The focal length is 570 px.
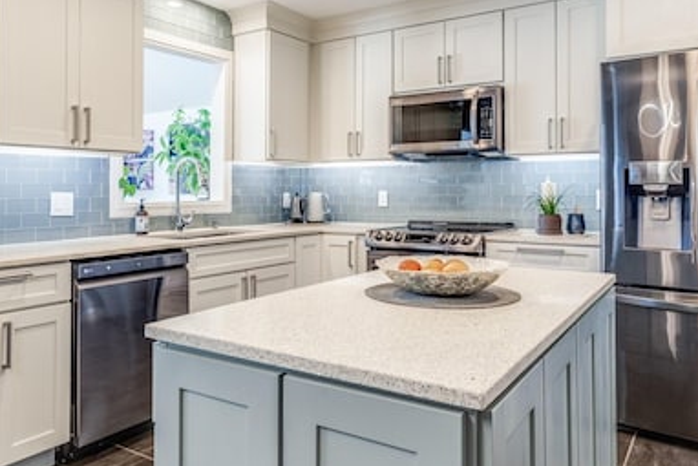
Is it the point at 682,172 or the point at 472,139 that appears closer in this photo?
the point at 682,172

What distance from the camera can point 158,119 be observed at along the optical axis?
12.7ft

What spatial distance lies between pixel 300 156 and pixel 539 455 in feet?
11.4

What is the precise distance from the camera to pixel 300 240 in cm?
402

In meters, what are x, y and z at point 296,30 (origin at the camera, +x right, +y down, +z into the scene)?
(-0.40, -1.57, 4.26)

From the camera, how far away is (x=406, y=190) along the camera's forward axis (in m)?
4.40

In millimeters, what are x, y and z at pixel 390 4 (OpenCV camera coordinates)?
(300, -1667, 4008)

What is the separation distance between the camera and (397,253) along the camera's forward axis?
369cm

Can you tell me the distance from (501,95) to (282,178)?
6.39 ft

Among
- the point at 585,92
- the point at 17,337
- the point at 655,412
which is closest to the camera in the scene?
the point at 17,337

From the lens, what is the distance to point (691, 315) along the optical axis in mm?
2719

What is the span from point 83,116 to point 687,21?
308cm

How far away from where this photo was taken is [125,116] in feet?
10.1

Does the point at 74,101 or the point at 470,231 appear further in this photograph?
the point at 470,231

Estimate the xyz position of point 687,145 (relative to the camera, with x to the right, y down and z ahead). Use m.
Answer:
(1.59, -0.42, 2.66)

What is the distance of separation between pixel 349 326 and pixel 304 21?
3576 millimetres

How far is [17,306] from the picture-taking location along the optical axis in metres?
2.39

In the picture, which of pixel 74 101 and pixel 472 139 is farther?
pixel 472 139

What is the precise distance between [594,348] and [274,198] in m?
3.31

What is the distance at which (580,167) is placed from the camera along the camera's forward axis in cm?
370

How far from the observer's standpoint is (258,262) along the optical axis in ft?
12.0

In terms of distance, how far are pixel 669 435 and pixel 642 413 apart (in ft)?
0.47

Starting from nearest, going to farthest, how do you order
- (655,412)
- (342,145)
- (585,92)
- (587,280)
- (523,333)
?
(523,333), (587,280), (655,412), (585,92), (342,145)
